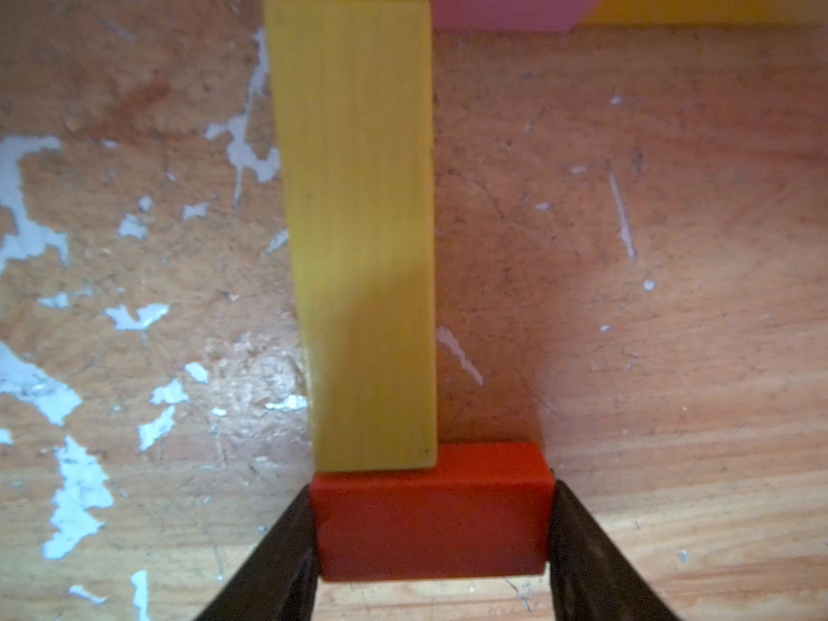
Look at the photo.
Give me the width of the orange block at pixel column 453, row 520, please. Round it.
0.03 m

What's the distance from my viewpoint to the orange block at pixel column 453, row 520? Round it.
0.09 m

How long is the orange block at pixel column 453, row 520, measured along its longest visible side? Round it.
0.06 m

